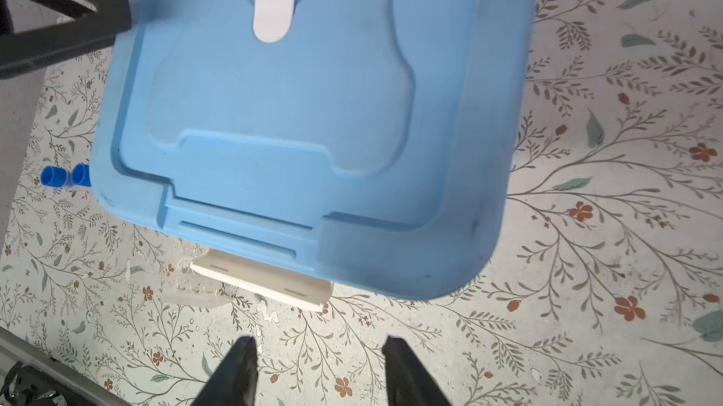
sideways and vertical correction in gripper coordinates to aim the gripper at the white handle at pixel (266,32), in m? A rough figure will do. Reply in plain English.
The in-plane displacement from the gripper axis to the white handle at pixel (266,32) amounts to 0.03 metres to the left and 0.09 metres up.
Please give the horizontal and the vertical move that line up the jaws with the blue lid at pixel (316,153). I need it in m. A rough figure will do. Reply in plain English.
The in-plane displacement between the gripper axis and the blue lid at pixel (316,153) amounts to 0.00 metres to the left and 0.04 metres up.
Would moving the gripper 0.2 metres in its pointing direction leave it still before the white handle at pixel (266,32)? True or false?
False
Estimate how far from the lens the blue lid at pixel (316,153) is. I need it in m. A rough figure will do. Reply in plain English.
The blue lid at pixel (316,153) has a depth from the camera of 0.14 metres.
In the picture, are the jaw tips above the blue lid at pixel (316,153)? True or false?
False.
